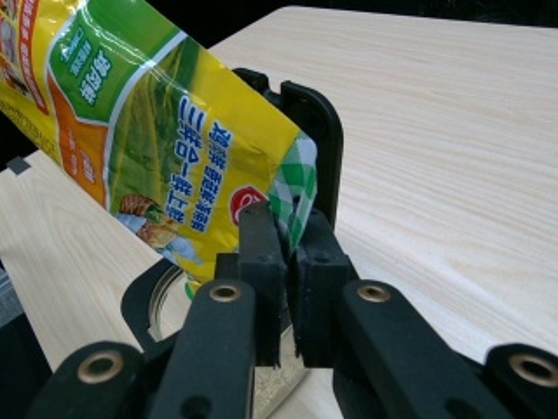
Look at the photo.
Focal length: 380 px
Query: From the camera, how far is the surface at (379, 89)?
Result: 434 mm
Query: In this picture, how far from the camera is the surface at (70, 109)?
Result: 112 mm
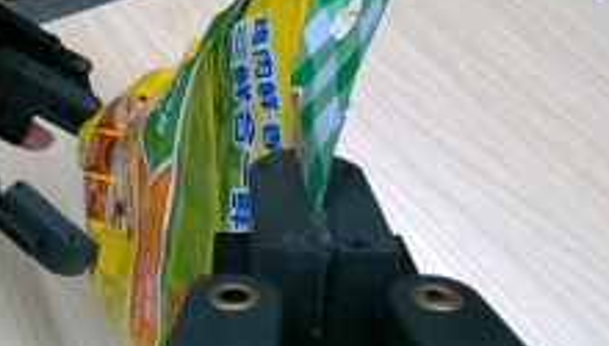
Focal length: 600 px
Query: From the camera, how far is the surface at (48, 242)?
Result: 212 mm
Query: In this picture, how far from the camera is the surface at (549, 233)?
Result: 391 mm
